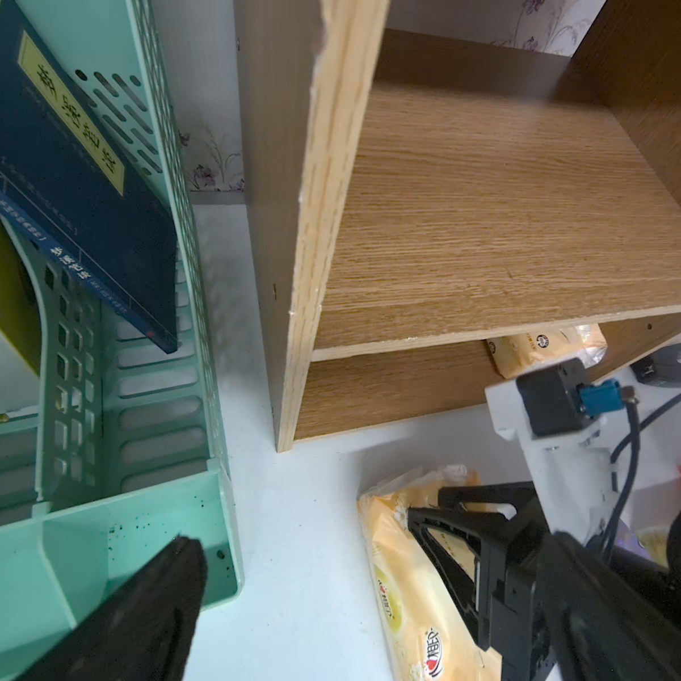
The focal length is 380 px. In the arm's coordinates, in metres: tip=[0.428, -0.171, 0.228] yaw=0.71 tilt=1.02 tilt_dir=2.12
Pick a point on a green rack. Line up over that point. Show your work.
Green rack: at (122, 459)
Where the gripper would land: (302, 566)
Error right in the image ≈ -0.137 m
Error up in the image ≈ 0.064 m
Image right, in the arm's axes = (cos(yaw), sin(yaw)) = (cos(0.71), sin(0.71)) = (0.758, 0.652)
Image up, in the arm's axes = (-sin(yaw), cos(yaw)) = (-0.652, 0.758)
Move = error right × image right + error up × image up = -0.137 × (0.758, 0.652) + 0.064 × (-0.652, 0.758) = (-0.146, -0.041) m
New position = tip + move = (0.428, -0.171) + (-0.146, -0.041) = (0.282, -0.212) m
Distance to move = √((-0.146)² + (-0.041)²) = 0.152 m
Lined up already (within 0.02 m)? 0.152 ≥ 0.02, so no
